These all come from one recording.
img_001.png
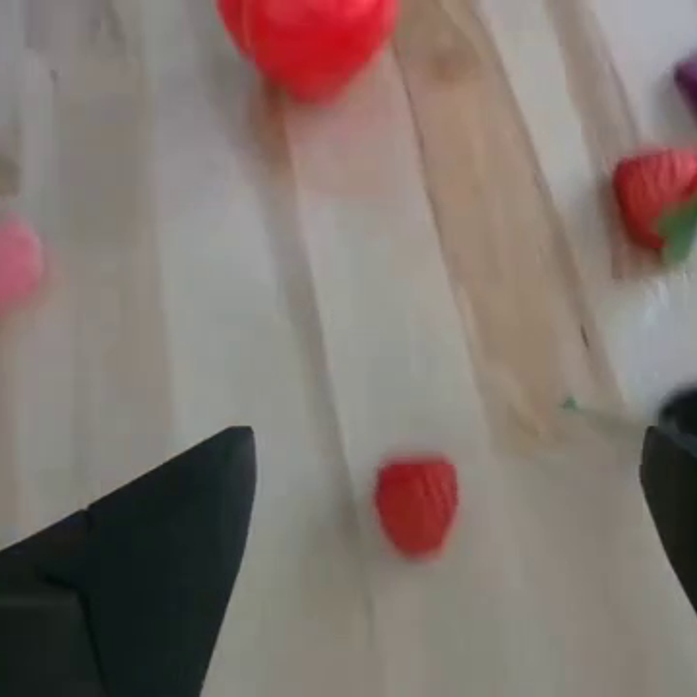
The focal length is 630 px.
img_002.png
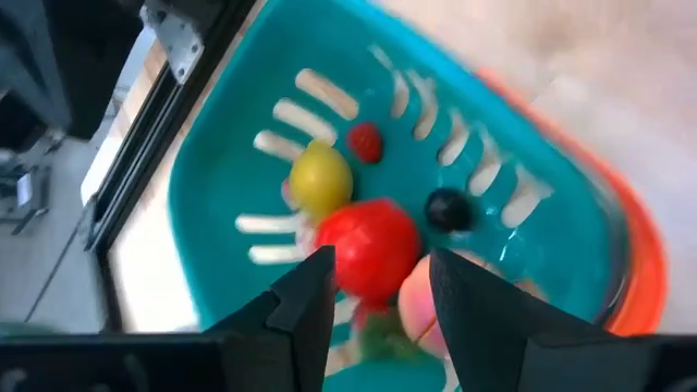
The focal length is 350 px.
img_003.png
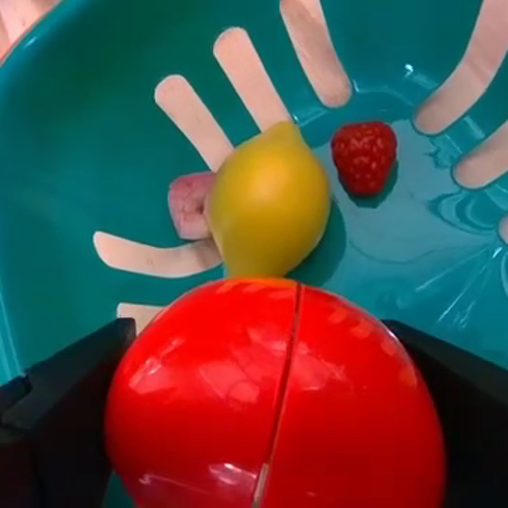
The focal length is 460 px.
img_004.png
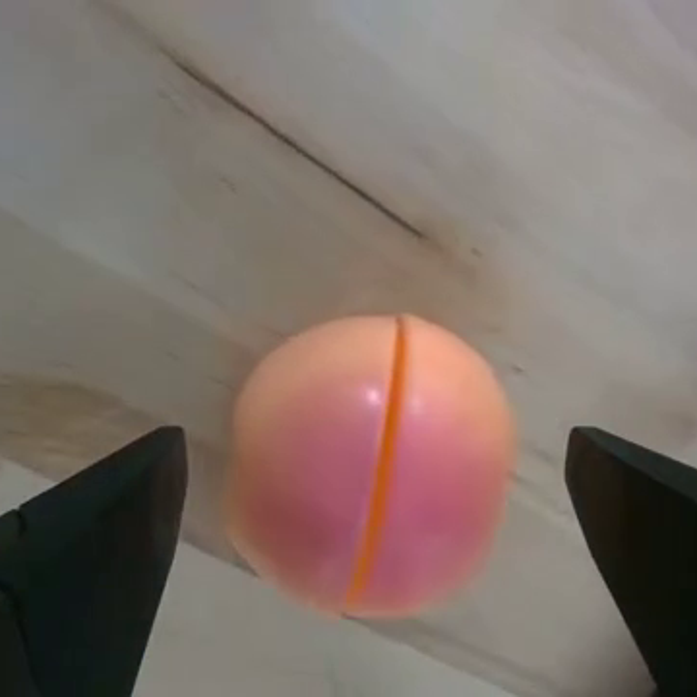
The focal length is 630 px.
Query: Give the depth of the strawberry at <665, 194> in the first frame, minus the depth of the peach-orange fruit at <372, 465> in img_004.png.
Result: 3.8 inches
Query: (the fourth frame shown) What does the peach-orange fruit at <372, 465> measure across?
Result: roughly 2.1 inches
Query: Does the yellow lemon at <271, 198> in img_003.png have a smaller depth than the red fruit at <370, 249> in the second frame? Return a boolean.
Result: true
